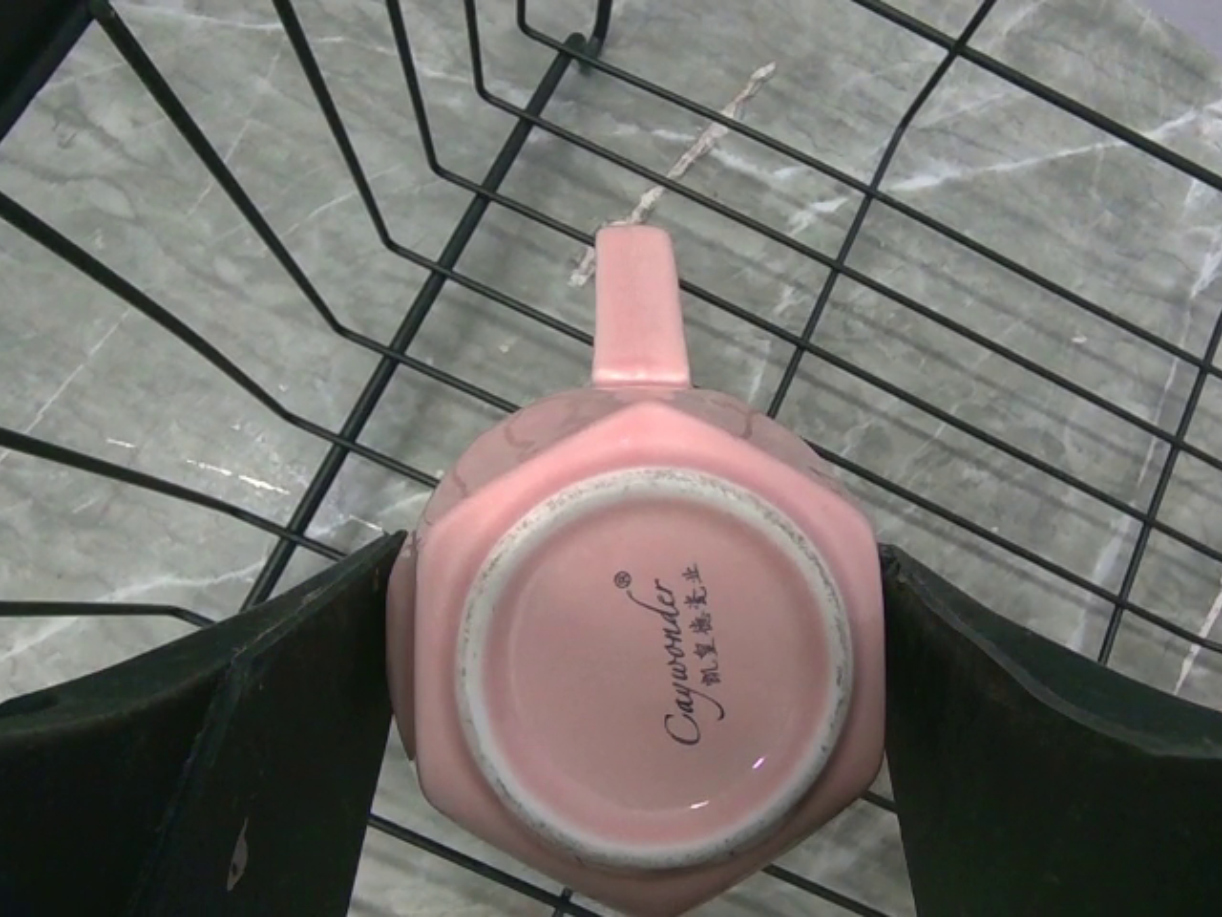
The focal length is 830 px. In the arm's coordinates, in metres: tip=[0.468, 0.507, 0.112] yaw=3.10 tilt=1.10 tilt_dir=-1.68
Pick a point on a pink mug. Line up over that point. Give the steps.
Pink mug: pixel (636, 591)
Spot straight below the gripper: (639, 558)
Offset right in the picture ~ -0.004 m
Offset up in the picture ~ -0.009 m
Picture right, in the arm's axes = (cos(yaw), sin(yaw)) = (cos(3.10), sin(3.10)) = (-0.999, 0.042)
Picture up, in the arm's axes = (-sin(yaw), cos(yaw)) = (-0.042, -0.999)
Move = offset right * picture right + offset up * picture up = -0.004 * (-0.999, 0.042) + (-0.009) * (-0.042, -0.999) = (0.004, 0.009) m
Goal = tip + move = (0.468, 0.507) + (0.004, 0.009) = (0.472, 0.516) m
Distance to move = sqrt(0.004**2 + 0.009**2) = 0.010 m
Lined up before the move (within 0.02 m)? 0.010 < 0.02, so yes
